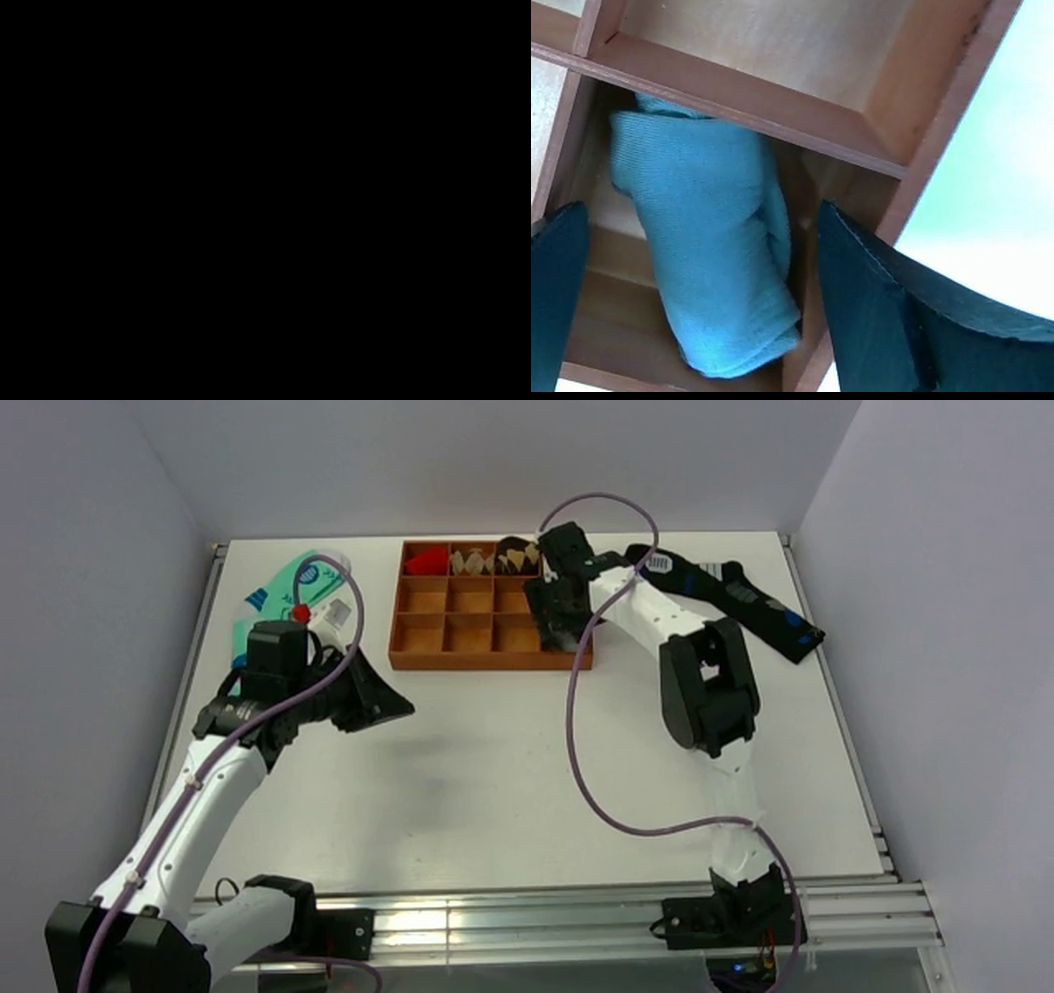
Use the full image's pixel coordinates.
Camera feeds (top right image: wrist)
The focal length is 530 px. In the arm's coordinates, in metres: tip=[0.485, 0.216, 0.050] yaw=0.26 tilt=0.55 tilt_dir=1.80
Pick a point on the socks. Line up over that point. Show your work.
Socks: pixel (708, 237)
Spot straight below the gripper: (700, 216)
Gap right in the picture ≈ 0.002 m
Gap up in the picture ≈ -0.004 m
Picture right, in the arm's axes = (cos(yaw), sin(yaw)) = (cos(0.26), sin(0.26)) = (0.966, 0.257)
Picture up, in the arm's axes = (-sin(yaw), cos(yaw)) = (-0.257, 0.966)
Move = gap right * picture right + gap up * picture up = 0.002 * (0.966, 0.257) + (-0.004) * (-0.257, 0.966) = (0.003, -0.003) m
Goal = tip + move = (0.485, 0.216) + (0.003, -0.003) = (0.488, 0.213) m
Length of the move = sqrt(0.003^2 + (-0.003)^2) = 0.004 m
Already lined up (within 0.02 m)? 0.004 < 0.02, so yes
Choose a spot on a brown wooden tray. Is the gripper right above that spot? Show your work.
Brown wooden tray: pixel (980, 31)
Spot straight below the gripper: (700, 216)
Gap right in the picture ≈ 0.062 m
Gap up in the picture ≈ 0.053 m
Picture right, in the arm's axes = (cos(yaw), sin(yaw)) = (cos(0.26), sin(0.26)) = (0.966, 0.257)
Picture up, in the arm's axes = (-sin(yaw), cos(yaw)) = (-0.257, 0.966)
Move = gap right * picture right + gap up * picture up = 0.062 * (0.966, 0.257) + 0.053 * (-0.257, 0.966) = (0.046, 0.067) m
Goal = tip + move = (0.485, 0.216) + (0.046, 0.067) = (0.531, 0.283) m
Length of the move = sqrt(0.046^2 + 0.067^2) = 0.081 m
Lined up (within 0.02 m)? 0.081 >= 0.02, so no
